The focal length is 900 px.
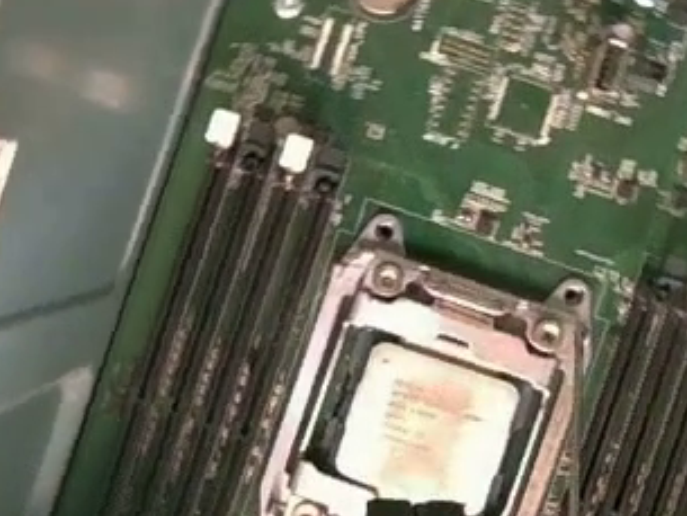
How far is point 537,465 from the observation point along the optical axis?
0.253 meters

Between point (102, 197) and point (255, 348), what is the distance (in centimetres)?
6.7

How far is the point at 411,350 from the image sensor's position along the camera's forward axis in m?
0.245

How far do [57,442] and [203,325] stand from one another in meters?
0.052

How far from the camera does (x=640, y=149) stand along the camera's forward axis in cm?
24.8

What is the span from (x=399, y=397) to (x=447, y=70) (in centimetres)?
9.1

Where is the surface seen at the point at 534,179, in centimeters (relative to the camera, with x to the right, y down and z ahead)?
(5.4, -2.2, 25.0)

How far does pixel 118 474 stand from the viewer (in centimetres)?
25.5

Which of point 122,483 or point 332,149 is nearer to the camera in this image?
point 332,149

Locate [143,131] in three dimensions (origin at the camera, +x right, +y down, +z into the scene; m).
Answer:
(-0.050, -0.032, 0.223)

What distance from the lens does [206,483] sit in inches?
10.13

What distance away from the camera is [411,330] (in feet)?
0.804

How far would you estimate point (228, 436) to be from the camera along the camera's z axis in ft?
0.838

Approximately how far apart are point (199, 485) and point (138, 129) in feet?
0.336

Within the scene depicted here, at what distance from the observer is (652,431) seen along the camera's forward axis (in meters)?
0.249

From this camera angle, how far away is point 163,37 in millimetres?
213

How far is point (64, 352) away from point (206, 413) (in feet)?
0.153

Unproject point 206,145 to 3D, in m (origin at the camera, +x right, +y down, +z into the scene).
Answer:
(-0.038, -0.032, 0.251)

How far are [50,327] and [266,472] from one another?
8.0 centimetres
